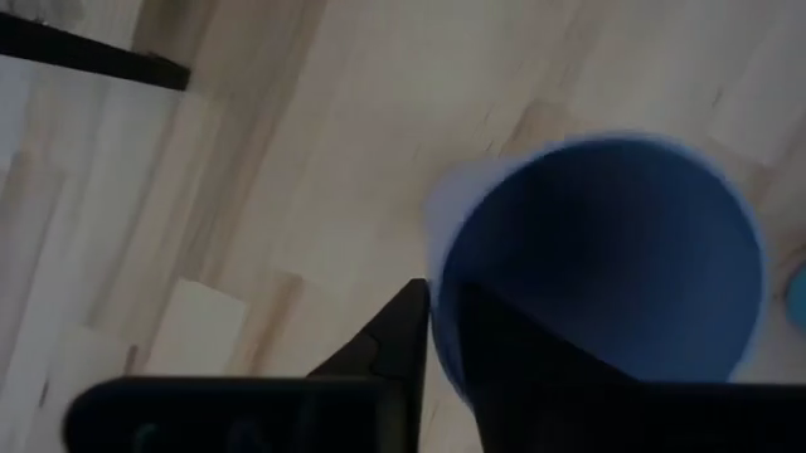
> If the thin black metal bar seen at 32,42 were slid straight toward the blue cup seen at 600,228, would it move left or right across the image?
right
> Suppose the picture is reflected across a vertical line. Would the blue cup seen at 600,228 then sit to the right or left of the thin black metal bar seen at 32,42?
left
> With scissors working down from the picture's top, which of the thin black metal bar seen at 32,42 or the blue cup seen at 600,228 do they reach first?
the thin black metal bar
